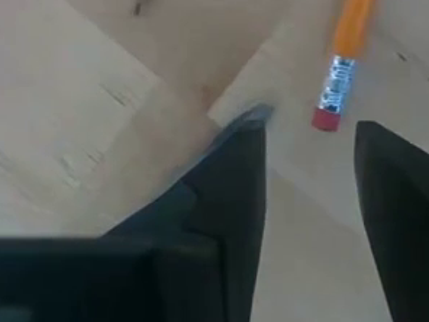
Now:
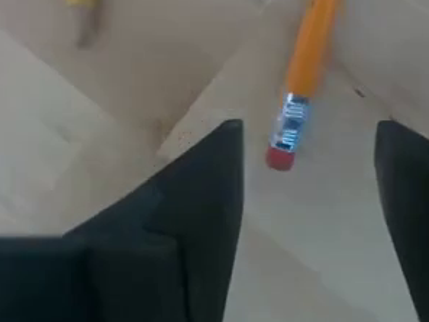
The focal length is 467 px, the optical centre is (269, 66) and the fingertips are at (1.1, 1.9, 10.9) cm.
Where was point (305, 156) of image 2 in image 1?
[350, 116]
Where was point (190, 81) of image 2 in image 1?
[238, 48]
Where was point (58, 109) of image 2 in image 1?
[112, 73]
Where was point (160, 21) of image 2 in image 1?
out of view
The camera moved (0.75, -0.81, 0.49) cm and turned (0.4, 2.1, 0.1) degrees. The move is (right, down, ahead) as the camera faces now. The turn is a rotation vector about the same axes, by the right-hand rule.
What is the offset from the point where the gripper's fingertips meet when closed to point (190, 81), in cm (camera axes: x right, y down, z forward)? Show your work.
In image 1: (238, 48)
Lens distortion: small
Corrected for the turn = (238, 48) rotated by (-0.4, -2.1, -0.1) degrees = (221, 51)
Parallax in x = 221 - 190 = 31 px
Pixels from centre = 221 - 269 = -48 px
Depth = (focal length · move right - pixels from centre · move ahead) / parallax = (467 · 0.75 - (-48) · 0.49) / 31 = (350.25 - (-23.52)) / 31 = 373.77 / 31 = 12.1 cm
Right of the camera = (x - centre x) · depth / focal length = (190 - 269) · 12.1 / 467 = -2.0 cm
Down from the camera = (y - centre y) · depth / focal length = (81 - 66) · 12.1 / 467 = 0.4 cm
From the fingertips = (right, down, depth) - fingertips = (-2.0, 0.4, 12.1) - (1.1, 1.9, 10.9) = (-3.1, -1.5, 1.2) cm
If I closed now, would that point be between the fingertips? no
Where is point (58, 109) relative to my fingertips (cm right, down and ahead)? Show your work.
In image 1: (112, 73)
Lens distortion: small
Corrected for the turn = (112, 73) rotated by (-0.4, -2.1, -0.1) degrees = (93, 77)
Parallax in x = 93 - 58 = 35 px
Pixels from centre = 93 - 269 = -176 px
Depth = (focal length · move right - pixels from centre · move ahead) / parallax = (467 · 0.75 - (-176) · 0.49) / 35 = (350.25 - (-86.24)) / 35 = 436.49 / 35 = 12.5 cm
Right of the camera = (x - centre x) · depth / focal length = (58 - 269) · 12.5 / 467 = -5.6 cm
Down from the camera = (y - centre y) · depth / focal length = (109 - 66) · 12.5 / 467 = 1.2 cm
From the fingertips = (right, down, depth) - fingertips = (-5.6, 1.2, 12.5) - (1.1, 1.9, 10.9) = (-6.7, -0.7, 1.6) cm
If I closed now, would that point be between the fingertips? no
